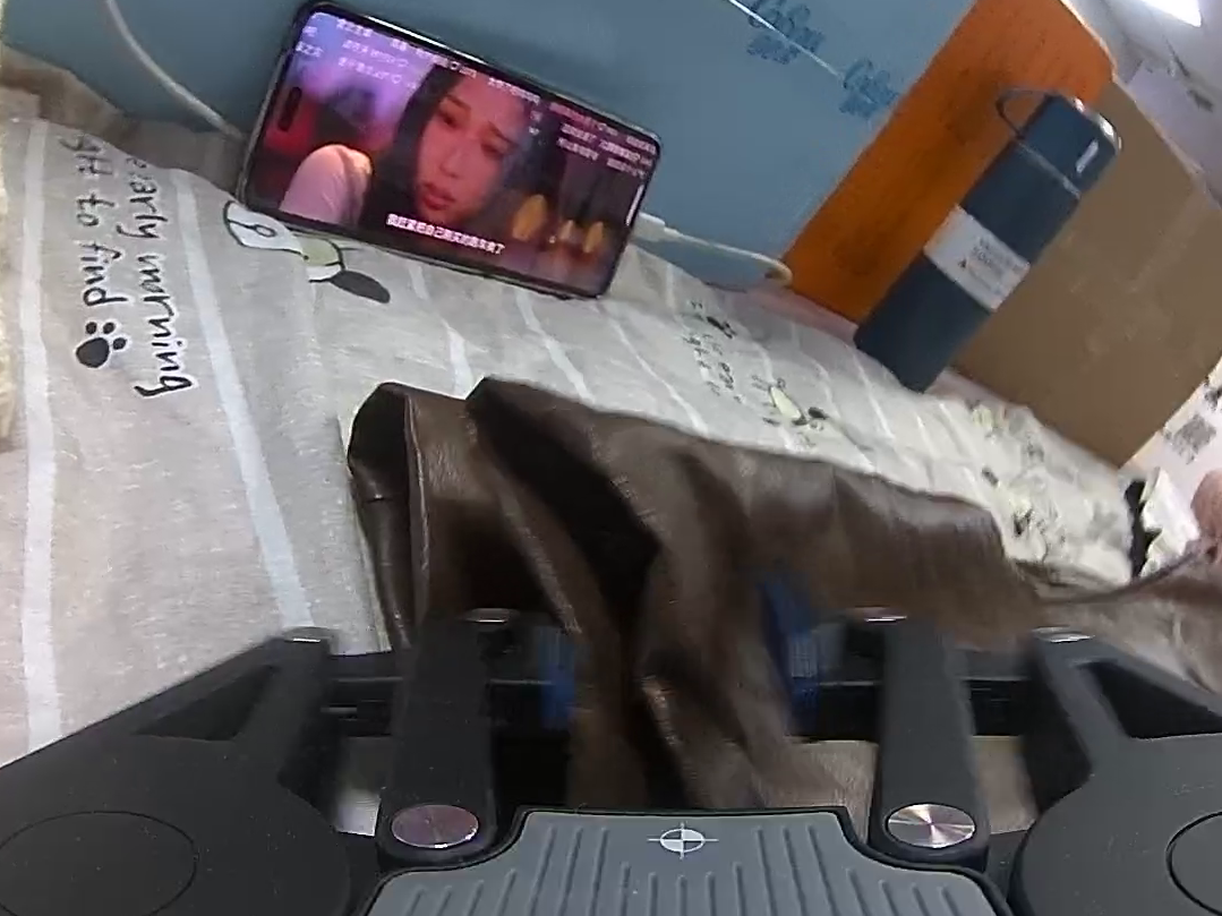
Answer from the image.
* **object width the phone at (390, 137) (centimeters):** 7.0
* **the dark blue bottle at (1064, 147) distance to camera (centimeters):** 49.7
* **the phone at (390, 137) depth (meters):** 0.257
